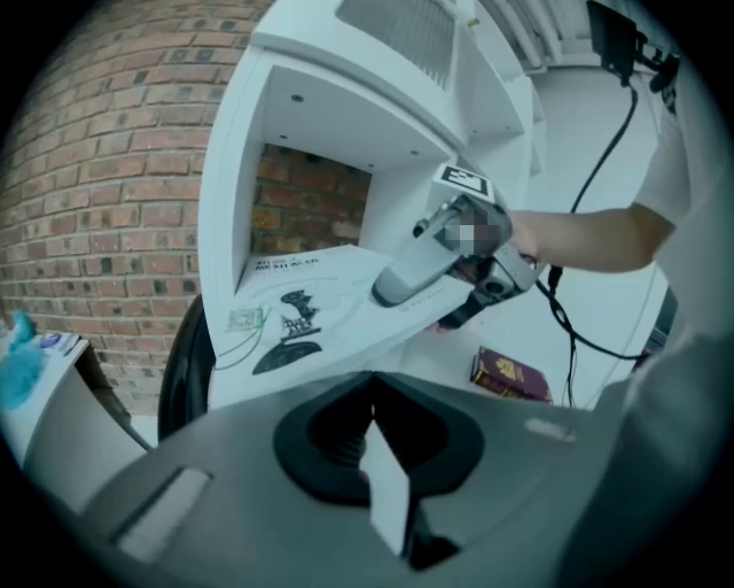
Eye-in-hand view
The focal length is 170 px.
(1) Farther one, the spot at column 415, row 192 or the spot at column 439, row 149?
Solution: the spot at column 415, row 192
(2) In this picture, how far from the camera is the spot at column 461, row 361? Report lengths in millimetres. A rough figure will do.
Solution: 541mm
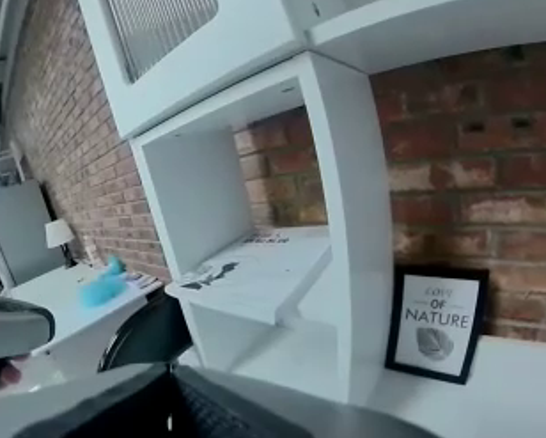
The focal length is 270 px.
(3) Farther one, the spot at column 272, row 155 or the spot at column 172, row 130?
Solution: the spot at column 272, row 155
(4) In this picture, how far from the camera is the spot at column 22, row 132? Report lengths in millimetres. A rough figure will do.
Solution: 1641mm
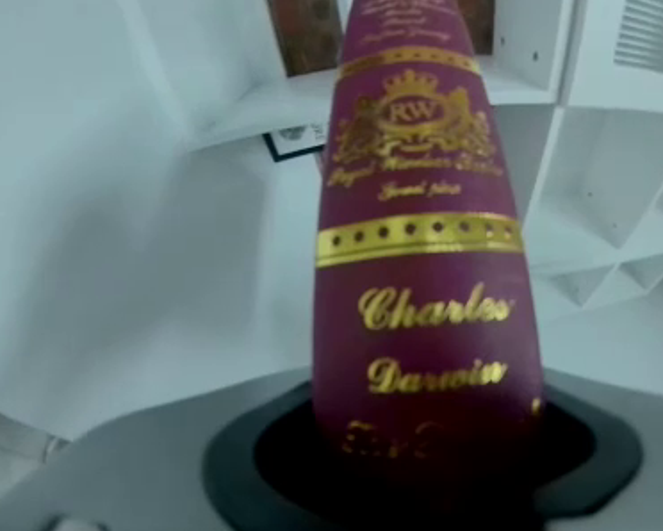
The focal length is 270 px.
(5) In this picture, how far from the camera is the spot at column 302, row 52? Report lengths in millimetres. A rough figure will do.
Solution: 478mm
